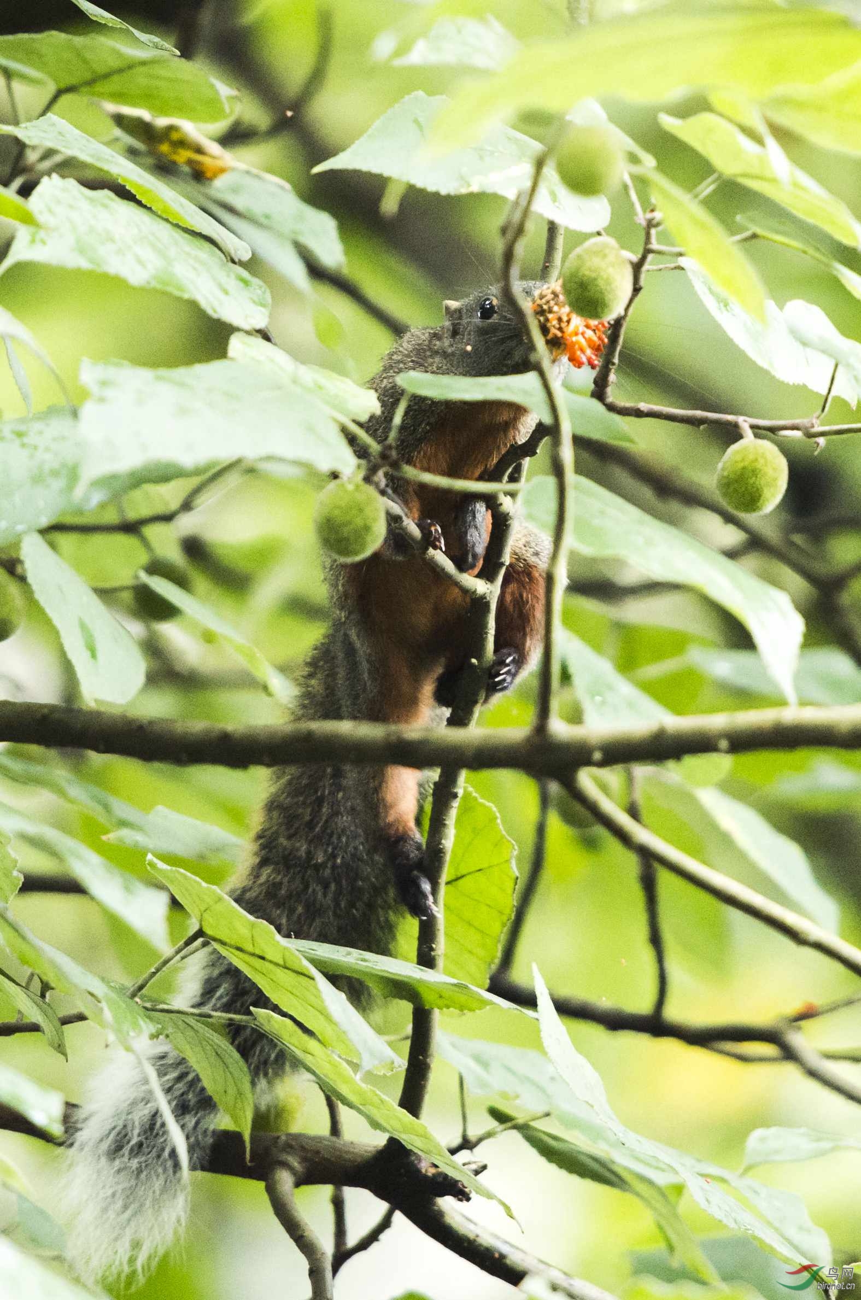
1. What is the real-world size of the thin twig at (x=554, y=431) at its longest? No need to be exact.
18 cm
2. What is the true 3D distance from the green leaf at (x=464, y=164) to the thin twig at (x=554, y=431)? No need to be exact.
13 cm
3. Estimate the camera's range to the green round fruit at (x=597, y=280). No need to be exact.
66 cm
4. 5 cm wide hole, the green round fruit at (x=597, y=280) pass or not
yes
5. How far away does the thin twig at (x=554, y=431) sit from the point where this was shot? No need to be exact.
60 cm
